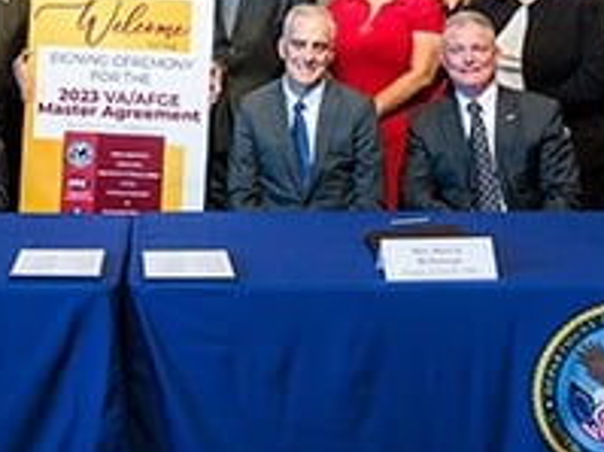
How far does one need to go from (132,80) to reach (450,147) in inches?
30.5

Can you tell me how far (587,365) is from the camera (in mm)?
3009

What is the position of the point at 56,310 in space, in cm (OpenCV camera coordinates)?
(-41, 14, 294)

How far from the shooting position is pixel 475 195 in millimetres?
4097

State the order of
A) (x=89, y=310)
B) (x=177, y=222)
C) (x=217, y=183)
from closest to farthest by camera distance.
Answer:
(x=89, y=310) → (x=177, y=222) → (x=217, y=183)

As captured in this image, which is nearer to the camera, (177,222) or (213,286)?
(213,286)

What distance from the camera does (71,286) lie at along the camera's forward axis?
2.94m

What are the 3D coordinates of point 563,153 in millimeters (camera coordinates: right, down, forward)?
(602, -170, 4131)

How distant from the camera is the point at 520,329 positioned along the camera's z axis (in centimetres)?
300

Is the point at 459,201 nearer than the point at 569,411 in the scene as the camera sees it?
No

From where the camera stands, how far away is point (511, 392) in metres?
3.02

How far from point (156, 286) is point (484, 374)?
57cm

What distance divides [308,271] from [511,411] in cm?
42

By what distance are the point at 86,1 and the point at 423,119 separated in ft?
2.80

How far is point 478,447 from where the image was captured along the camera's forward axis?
9.96ft

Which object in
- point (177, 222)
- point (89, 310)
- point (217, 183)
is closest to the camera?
point (89, 310)

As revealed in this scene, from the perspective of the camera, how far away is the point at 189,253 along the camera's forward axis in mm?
3170

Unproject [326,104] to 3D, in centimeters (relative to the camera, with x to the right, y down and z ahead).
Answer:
(6, -28, 406)

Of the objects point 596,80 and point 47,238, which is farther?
point 596,80

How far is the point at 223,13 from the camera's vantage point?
15.4 ft

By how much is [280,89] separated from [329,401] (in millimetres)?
1268

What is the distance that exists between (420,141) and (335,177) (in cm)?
22

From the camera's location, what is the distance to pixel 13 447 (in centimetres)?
298
